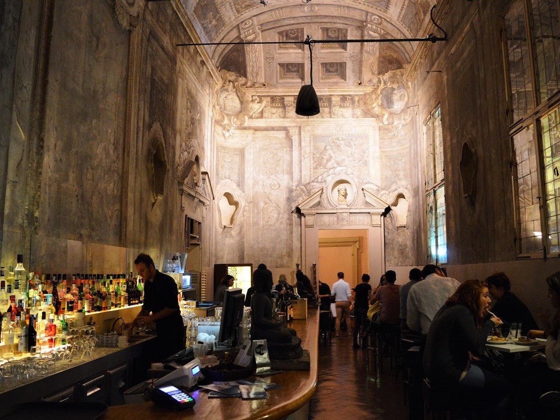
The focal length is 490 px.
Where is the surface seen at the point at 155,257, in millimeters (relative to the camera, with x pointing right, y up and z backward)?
(-2455, -943, -9778)

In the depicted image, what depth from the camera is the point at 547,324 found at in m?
4.77

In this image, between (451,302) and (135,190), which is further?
(135,190)

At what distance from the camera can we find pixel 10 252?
496 centimetres

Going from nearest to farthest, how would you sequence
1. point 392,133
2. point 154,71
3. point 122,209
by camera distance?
1. point 122,209
2. point 154,71
3. point 392,133

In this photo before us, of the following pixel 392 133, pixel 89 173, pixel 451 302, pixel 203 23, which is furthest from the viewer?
pixel 392 133

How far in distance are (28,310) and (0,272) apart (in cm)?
49

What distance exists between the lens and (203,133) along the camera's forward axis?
1409 cm

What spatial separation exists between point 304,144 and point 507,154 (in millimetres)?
9211

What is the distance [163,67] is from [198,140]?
3.29 m

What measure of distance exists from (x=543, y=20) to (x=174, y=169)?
7.72 metres

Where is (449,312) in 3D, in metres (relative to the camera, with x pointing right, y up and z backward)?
(1.36, -0.82, -3.95)

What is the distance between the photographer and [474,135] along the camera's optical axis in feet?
30.2

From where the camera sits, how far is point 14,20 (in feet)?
16.8

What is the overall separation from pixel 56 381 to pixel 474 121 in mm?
8247

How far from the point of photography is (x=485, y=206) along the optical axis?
28.6ft

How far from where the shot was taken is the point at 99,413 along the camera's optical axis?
6.79ft

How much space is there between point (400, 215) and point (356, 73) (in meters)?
5.05

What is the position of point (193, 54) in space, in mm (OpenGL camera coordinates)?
(-2253, 4046, -12868)

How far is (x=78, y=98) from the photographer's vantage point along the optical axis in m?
6.52

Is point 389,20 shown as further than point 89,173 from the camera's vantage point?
Yes

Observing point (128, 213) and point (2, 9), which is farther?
point (128, 213)

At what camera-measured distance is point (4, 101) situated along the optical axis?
4943mm
